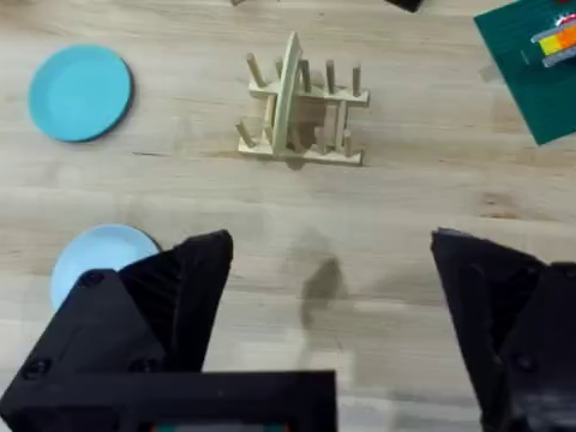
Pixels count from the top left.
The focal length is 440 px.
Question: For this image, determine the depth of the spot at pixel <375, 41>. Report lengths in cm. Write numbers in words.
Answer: forty-seven centimetres

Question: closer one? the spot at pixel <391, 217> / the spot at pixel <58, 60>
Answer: the spot at pixel <391, 217>

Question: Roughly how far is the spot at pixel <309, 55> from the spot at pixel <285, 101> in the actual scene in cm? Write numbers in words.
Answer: fifteen centimetres

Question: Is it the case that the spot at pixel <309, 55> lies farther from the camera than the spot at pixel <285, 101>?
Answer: yes

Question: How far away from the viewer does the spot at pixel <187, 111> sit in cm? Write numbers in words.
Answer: forty-nine centimetres

